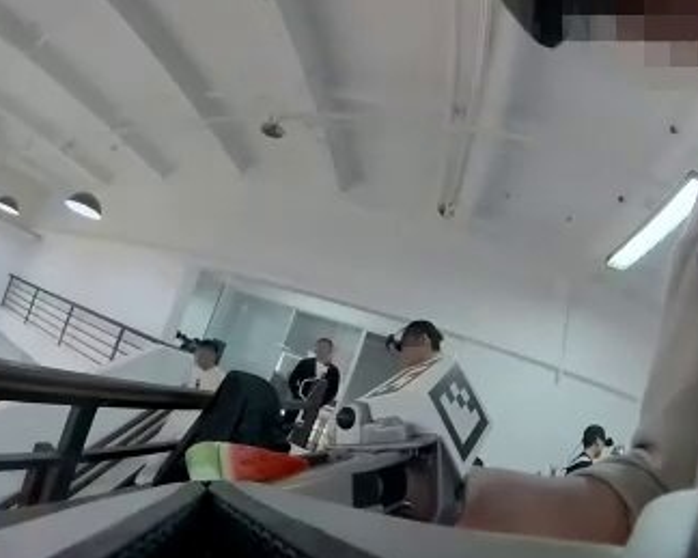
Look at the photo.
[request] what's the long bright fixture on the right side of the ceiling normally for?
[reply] It's for lighting the room.
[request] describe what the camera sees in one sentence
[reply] A tilted, upward view of a white-ceilinged room with a dark railing, several people in the background, a piece of watermelon near the bottom, and a black-and-white marker on a white block beside someone's arm.
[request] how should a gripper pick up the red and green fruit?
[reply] Grip it gently, preferably by the firm rind, so the soft red flesh doesn't get crushed.
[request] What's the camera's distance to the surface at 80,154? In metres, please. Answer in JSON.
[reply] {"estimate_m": 3.3}
